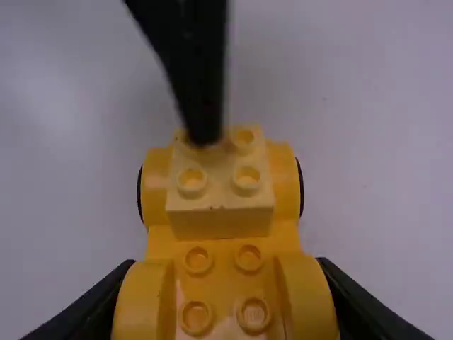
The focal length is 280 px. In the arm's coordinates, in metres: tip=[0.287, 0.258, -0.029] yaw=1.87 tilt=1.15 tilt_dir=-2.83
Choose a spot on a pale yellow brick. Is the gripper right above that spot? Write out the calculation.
Pale yellow brick: at (220, 222)
Going straight down, the gripper lands at: (229, 275)
Gap right in the picture ≈ -0.001 m
Gap up in the picture ≈ 0.006 m
Picture right, in the arm's axes = (cos(yaw), sin(yaw)) = (cos(1.87), sin(1.87)) = (-0.295, 0.956)
Picture up, in the arm's axes = (-sin(yaw), cos(yaw)) = (-0.956, -0.295)
Move = gap right × picture right + gap up × picture up = -0.001 × (-0.295, 0.956) + 0.006 × (-0.956, -0.295) = (-0.005, -0.003) m
Goal = tip + move = (0.287, 0.258) + (-0.005, -0.003) = (0.282, 0.255) m
Length of the move = √((-0.005)² + (-0.003)²) = 0.006 m
Lined up (within 0.02 m)? 0.006 < 0.02, so yes
